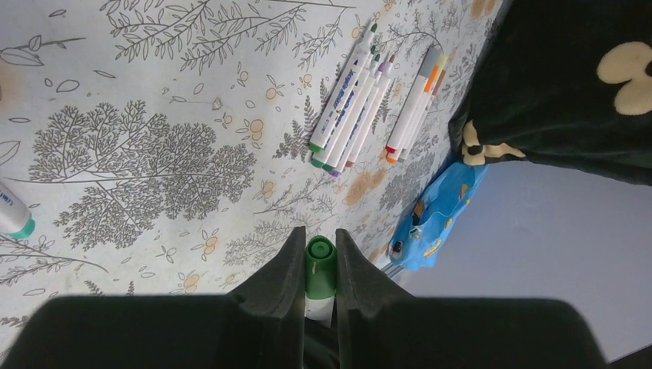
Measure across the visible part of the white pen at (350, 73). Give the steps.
True size ≈ 11.2 cm
Edge pixels: (312, 151), (376, 23)
Apparent size = sqrt((376 - 312)^2 + (151 - 23)^2) = 143 px
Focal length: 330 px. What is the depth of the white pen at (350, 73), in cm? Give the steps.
Distance from the camera = focal length * true size / apparent size = 330 * 11.2 / 143 = 25.8 cm
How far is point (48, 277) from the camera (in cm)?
17.2
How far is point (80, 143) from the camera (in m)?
0.152
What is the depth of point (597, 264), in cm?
61.4
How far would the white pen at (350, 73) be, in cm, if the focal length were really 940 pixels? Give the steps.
Distance from the camera = focal length * true size / apparent size = 940 * 11.2 / 143 = 73.6 cm
